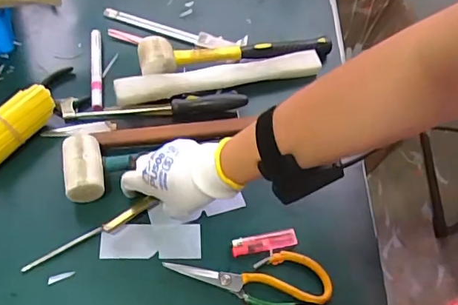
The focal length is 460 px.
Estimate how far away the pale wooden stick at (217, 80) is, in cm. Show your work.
Edge pixels: (115, 93), (320, 59)
True size across the line of sight ≈ 29.2 cm
Size in pixels = √((320 - 115)² + (93 - 59)²) = 208 px
Depth = focal length · true size / size in pixels = 460 · 29.2 / 208 = 64.6 cm
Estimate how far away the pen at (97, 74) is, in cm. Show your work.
Edge pixels: (96, 29), (96, 110)
True size across the line of sight ≈ 11.8 cm
Size in pixels = 110 - 29 = 81 px
Depth = focal length · true size / size in pixels = 460 · 11.8 / 81 = 67.0 cm
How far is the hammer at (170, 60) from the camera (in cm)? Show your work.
Edge pixels: (138, 54), (328, 54)
True size across the line of sight ≈ 27.7 cm
Size in pixels = 328 - 138 = 190 px
Depth = focal length · true size / size in pixels = 460 · 27.7 / 190 = 67.1 cm
